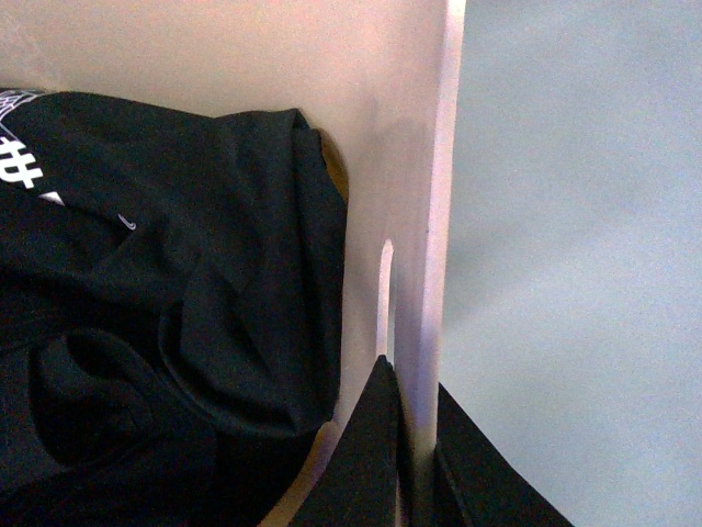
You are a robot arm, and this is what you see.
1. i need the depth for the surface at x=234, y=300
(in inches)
From the look of it, the surface at x=234, y=300 is 8.0 inches from the camera.
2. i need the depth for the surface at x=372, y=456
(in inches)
From the look of it, the surface at x=372, y=456 is 2.7 inches from the camera.
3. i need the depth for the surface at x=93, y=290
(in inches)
From the look of it, the surface at x=93, y=290 is 8.8 inches from the camera.
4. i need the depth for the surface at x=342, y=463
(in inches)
From the look of it, the surface at x=342, y=463 is 2.6 inches from the camera.
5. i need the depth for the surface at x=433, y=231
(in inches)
From the look of it, the surface at x=433, y=231 is 2.7 inches from the camera.
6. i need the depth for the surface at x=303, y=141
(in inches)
From the look of it, the surface at x=303, y=141 is 8.5 inches from the camera.
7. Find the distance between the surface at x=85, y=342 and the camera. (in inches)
The z-distance from the camera to the surface at x=85, y=342 is 8.4 inches.
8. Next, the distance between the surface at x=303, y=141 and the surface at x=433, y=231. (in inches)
Going straight from the surface at x=303, y=141 to the surface at x=433, y=231 covers 6.4 inches.
